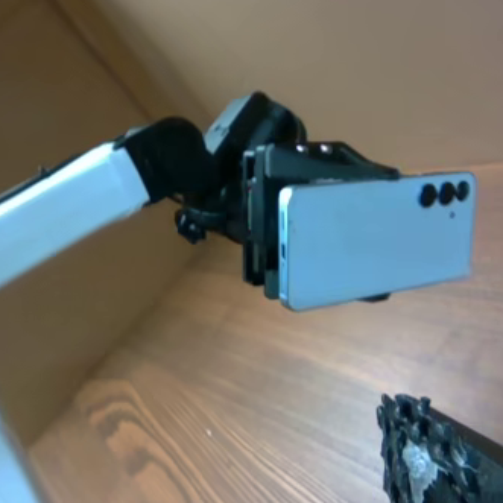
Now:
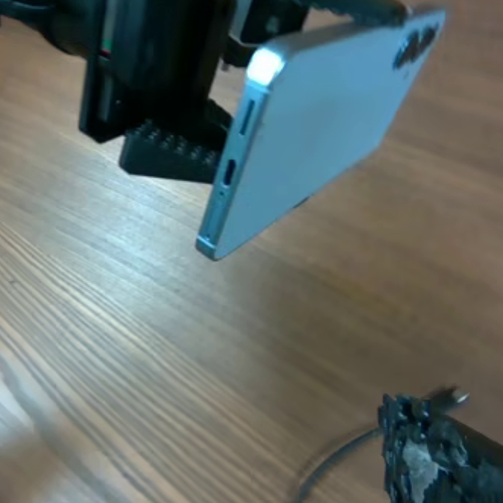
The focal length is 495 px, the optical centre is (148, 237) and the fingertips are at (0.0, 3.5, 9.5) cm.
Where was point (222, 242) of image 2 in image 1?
[293, 296]
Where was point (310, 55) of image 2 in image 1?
[314, 190]
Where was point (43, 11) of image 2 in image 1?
[219, 218]
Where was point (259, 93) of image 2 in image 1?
[285, 209]
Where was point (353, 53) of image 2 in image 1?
[361, 194]
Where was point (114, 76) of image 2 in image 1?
[257, 242]
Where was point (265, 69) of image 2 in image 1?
[285, 197]
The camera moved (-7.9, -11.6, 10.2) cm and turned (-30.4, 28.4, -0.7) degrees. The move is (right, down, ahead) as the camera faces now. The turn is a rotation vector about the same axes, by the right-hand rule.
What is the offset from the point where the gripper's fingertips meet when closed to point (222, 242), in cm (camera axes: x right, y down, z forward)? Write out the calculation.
In image 1: (293, 296)
Lens distortion: small
Corrected for the turn = (293, 296) rotated by (30.4, -28.4, 0.7) degrees = (38, 16)
Shift in y = 16 − 242 = -226 px
Pixels from centre = 16 − 237 = -221 px
Depth = (focal length × move down − pixels from centre × move ahead) ÷ shift = (495 × (-11.6) − (-221) × 10.2) ÷ (-226) = (-5742 − (-2254.2)) ÷ (-226) = -3487.8 ÷ (-226) = 15.4 cm
Right of the camera = (x − centre x) × depth ÷ focal length = (222 − 148) × 15.4 ÷ 495 = 2.3 cm
Down from the camera = (y − centre y) × depth ÷ focal length = (242 − 237) × 15.4 ÷ 495 = 0.2 cm
Offset = (right, down, depth) − fingertips = (2.3, 0.2, 15.4) − (0.0, 3.5, 9.5) = (2.3, -3.3, 5.9) cm
If I closed now, would that point be between the fingertips? no
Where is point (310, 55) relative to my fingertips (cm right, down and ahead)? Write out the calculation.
In image 1: (314, 190)
Lens distortion: small
Corrected for the turn = (314, 190) rotated by (30.4, -28.4, 0.7) degrees = (66, -115)
Shift in x = 66 − 310 = -244 px
Pixels from centre = 66 − 148 = -82 px
Depth = (focal length × move right − pixels from centre × move ahead) ÷ shift = (495 × (-7.9) − (-82) × 10.2) ÷ (-244) = (-3910.5 − (-836.4)) ÷ (-244) = -3074.1 ÷ (-244) = 12.6 cm
Right of the camera = (x − centre x) × depth ÷ focal length = (310 − 148) × 12.6 ÷ 495 = 4.1 cm
Down from the camera = (y − centre y) × depth ÷ focal length = (55 − 237) × 12.6 ÷ 495 = -4.6 cm
Offset = (right, down, depth) − fingertips = (4.1, -4.6, 12.6) − (0.0, 3.5, 9.5) = (4.1, -8.1, 3.1) cm
If I closed now, would that point be between the fingertips? no
